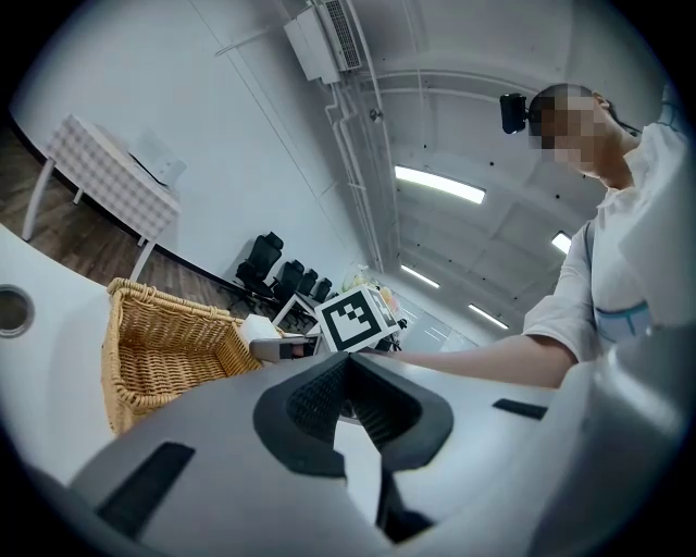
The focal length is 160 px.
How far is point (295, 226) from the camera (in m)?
2.685
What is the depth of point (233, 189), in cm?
164.9
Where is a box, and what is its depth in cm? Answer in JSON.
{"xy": [353, 320], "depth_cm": 16.4}
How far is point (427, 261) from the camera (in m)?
4.562
